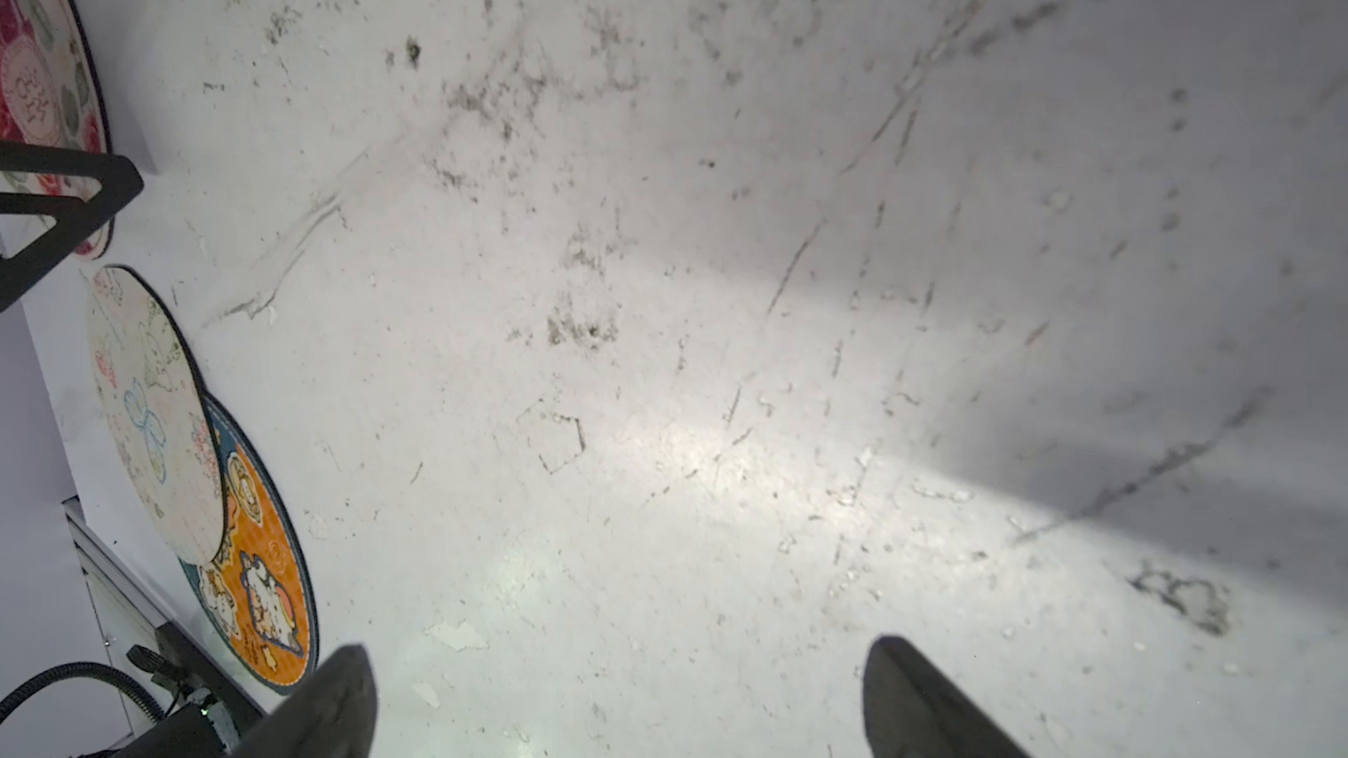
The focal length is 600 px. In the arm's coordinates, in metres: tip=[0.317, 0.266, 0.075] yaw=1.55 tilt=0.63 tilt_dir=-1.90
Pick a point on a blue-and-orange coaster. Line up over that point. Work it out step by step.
Blue-and-orange coaster: pixel (254, 584)
Going straight down, the gripper lands at: (761, 505)
Gap right in the image ≈ -0.282 m
Gap up in the image ≈ -0.143 m
Image right, in the arm's axes = (cos(yaw), sin(yaw)) = (cos(1.55), sin(1.55)) = (0.021, 1.000)
Image up, in the arm's axes = (-sin(yaw), cos(yaw)) = (-1.000, 0.021)
Move = gap right · image right + gap up · image up = -0.282 · (0.021, 1.000) + (-0.143) · (-1.000, 0.021) = (0.137, -0.285) m
Goal = tip + move = (0.317, 0.266) + (0.137, -0.285) = (0.454, -0.019) m
Length of the move = √(0.137² + (-0.285)²) = 0.316 m
Lined up before moving (within 0.02 m)? 0.316 ≥ 0.02, so no
